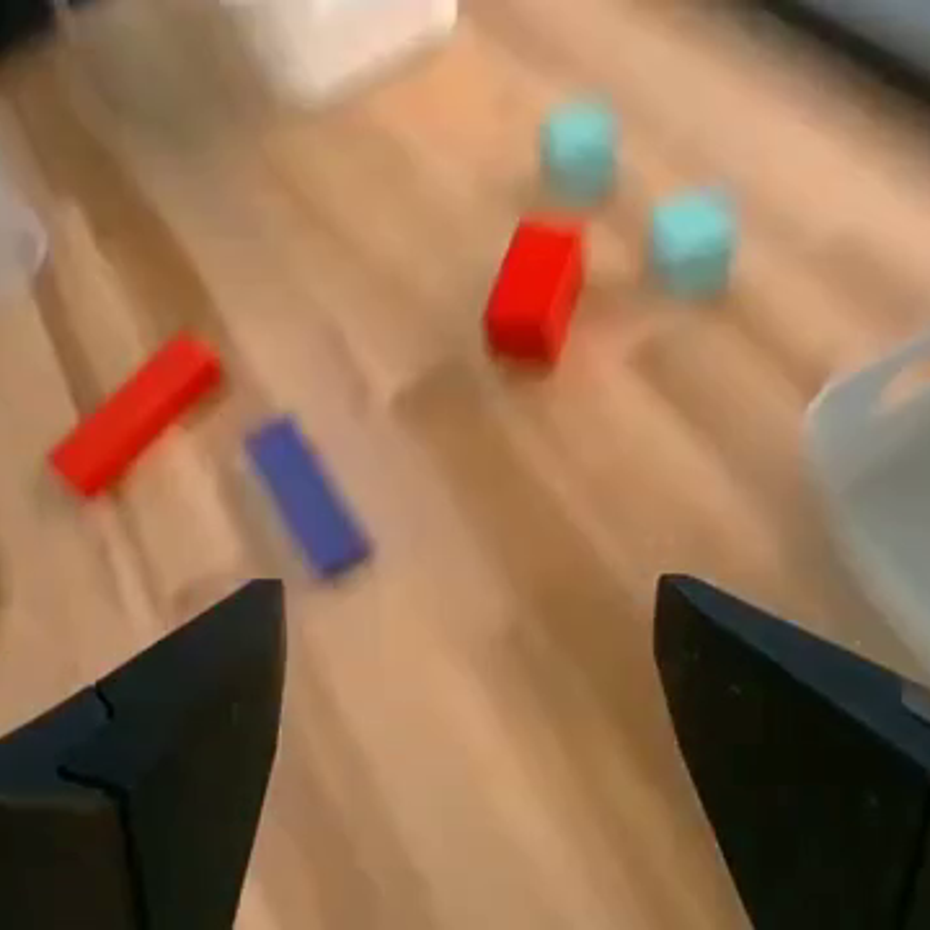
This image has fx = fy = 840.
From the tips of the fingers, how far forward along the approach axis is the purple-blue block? about 8.3 inches
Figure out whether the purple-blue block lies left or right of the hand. left
